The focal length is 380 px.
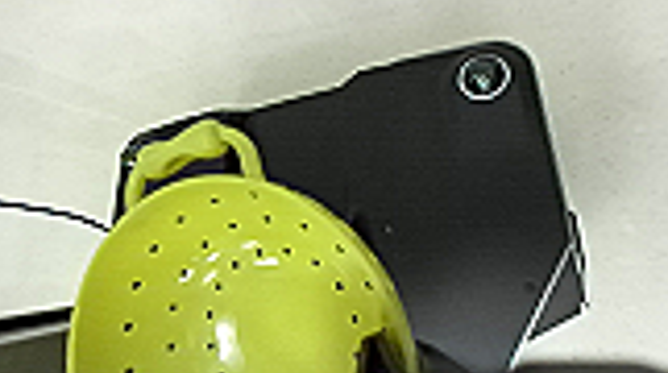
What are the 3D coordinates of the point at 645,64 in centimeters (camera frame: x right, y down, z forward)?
(47.6, -18.8, 57.1)

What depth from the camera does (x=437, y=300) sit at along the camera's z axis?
1.293 feet

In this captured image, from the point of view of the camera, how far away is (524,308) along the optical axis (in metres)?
0.361

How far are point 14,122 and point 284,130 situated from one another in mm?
965

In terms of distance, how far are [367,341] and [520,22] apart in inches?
25.85

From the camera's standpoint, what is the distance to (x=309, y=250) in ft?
0.469

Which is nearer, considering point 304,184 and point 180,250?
point 180,250

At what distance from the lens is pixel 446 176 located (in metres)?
0.418

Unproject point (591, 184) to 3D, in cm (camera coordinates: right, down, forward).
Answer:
(41.9, -0.3, 60.9)

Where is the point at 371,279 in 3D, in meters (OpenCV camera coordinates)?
(0.013, 0.034, 0.135)

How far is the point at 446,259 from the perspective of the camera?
40.1 centimetres

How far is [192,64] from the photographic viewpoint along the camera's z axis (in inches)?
34.78

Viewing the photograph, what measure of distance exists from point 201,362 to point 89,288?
51 mm

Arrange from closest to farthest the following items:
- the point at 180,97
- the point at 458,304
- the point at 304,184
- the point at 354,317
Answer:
the point at 354,317
the point at 458,304
the point at 304,184
the point at 180,97

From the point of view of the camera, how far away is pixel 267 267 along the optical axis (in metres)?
0.149

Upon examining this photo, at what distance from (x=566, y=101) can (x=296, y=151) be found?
462mm

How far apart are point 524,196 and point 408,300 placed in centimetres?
16.3

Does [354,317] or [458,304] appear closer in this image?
[354,317]

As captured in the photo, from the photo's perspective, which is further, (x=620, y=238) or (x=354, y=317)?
(x=620, y=238)

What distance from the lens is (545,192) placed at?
37.9cm

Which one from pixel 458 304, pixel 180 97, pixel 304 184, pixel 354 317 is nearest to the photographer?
pixel 354 317

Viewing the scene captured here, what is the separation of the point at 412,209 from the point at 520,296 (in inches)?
5.39

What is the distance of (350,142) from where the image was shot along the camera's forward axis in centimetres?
46.7
